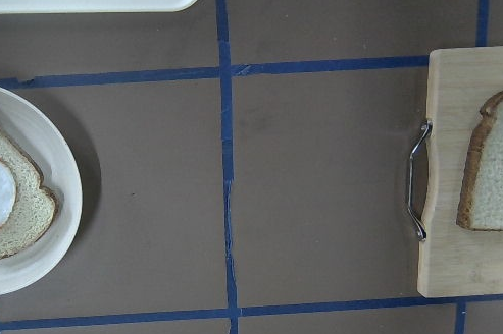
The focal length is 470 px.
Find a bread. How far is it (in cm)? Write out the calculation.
Position in the image: (491, 204)
Opposite edges: (490, 98), (490, 229)
Span in the image = 229 - 98 = 131 px
True span: about 12.1 cm
Distance from the camera = focal length * true span / span in the image = 470 * 12.1 / 131 = 43.4 cm
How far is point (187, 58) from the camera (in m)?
0.43
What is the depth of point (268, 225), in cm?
46.7
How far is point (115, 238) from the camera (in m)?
0.47
